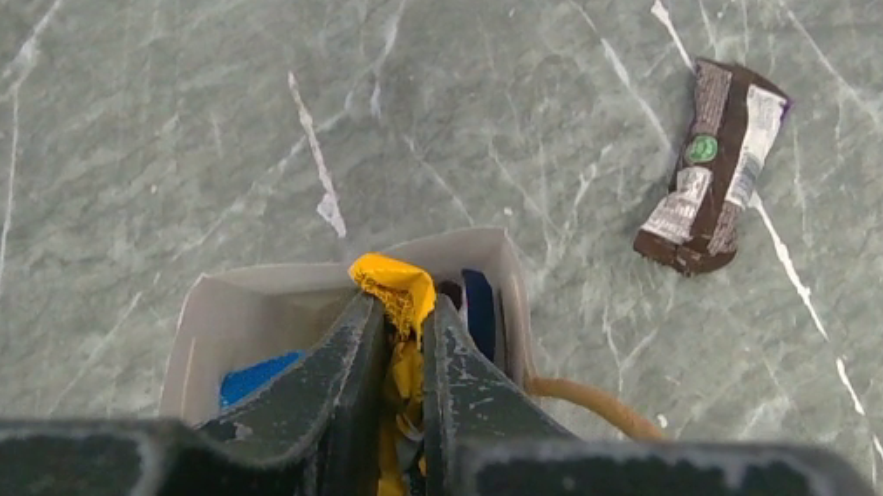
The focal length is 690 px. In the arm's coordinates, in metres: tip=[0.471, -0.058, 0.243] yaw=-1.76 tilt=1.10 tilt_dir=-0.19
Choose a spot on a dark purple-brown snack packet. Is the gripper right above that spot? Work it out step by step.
Dark purple-brown snack packet: at (688, 233)
Going straight down, the gripper lands at: (441, 314)
Error right in the picture ≈ 0.122 m
Error up in the picture ≈ 0.062 m
Picture right, in the arm's axes = (cos(yaw), sin(yaw)) = (cos(-1.76), sin(-1.76)) = (-0.188, -0.982)
Picture up, in the arm's axes = (-sin(yaw), cos(yaw)) = (0.982, -0.188)
Move = error right × picture right + error up × picture up = 0.122 × (-0.188, -0.982) + 0.062 × (0.982, -0.188) = (0.038, -0.131) m
New position = tip + move = (0.471, -0.058) + (0.038, -0.131) = (0.509, -0.189) m
Distance to move = √(0.038² + (-0.131)²) = 0.136 m
Lined up (within 0.02 m)? 0.136 ≥ 0.02, so no
